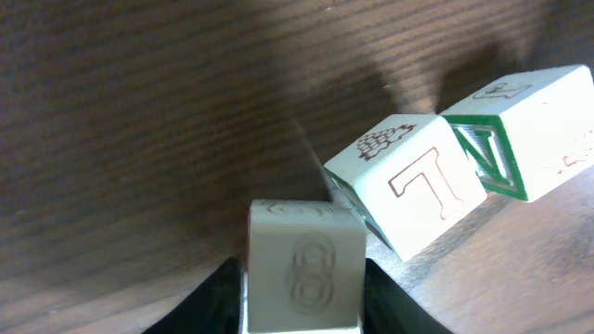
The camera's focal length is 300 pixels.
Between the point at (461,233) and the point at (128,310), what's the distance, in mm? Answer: My estimate is 128 millimetres.
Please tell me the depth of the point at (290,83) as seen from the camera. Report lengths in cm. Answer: Somewhere near 9.9 centimetres.
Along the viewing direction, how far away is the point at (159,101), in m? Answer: Roughly 0.093 metres from the viewpoint.
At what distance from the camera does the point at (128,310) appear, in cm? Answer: It's 10.3 centimetres away.
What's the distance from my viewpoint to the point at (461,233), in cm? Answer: That's 12.2 centimetres.
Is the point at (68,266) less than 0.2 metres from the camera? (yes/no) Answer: Yes.
